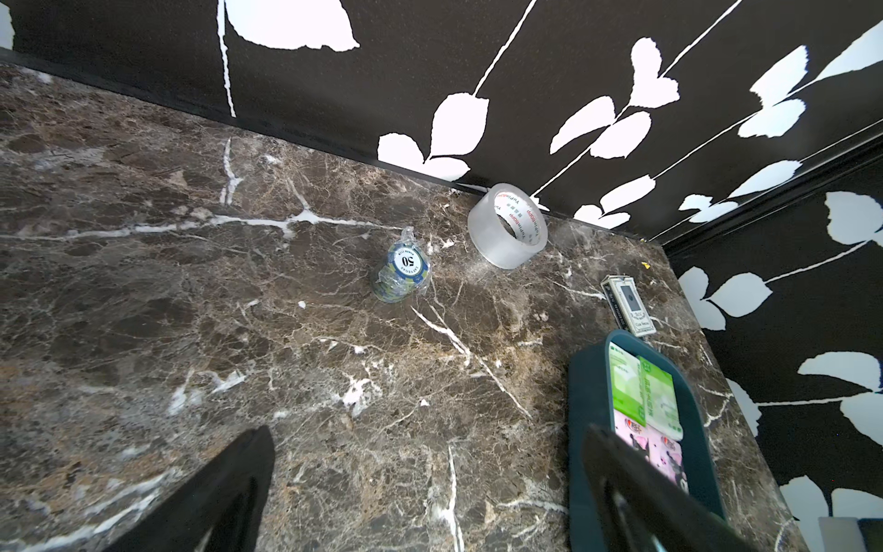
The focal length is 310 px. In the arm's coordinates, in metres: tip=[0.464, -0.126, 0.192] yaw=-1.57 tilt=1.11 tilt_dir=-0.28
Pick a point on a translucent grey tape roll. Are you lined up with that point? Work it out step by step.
Translucent grey tape roll: pixel (507, 250)
Spot straight below the gripper: (319, 465)
Error right in the image ≈ 0.178 m
Error up in the image ≈ 0.216 m
Image right, in the arm's axes = (cos(yaw), sin(yaw)) = (cos(-1.57), sin(-1.57)) = (0.001, -1.000)
Image up, in the arm's axes = (-sin(yaw), cos(yaw)) = (1.000, 0.001)
Move = error right × image right + error up × image up = 0.178 × (0.001, -1.000) + 0.216 × (1.000, 0.001) = (0.216, -0.178) m
Goal = tip + move = (0.464, -0.126) + (0.216, -0.178) = (0.680, -0.304) m
Distance to move = √(0.216² + (-0.178)²) = 0.280 m
Lined up (within 0.02 m)? 0.280 ≥ 0.02, so no
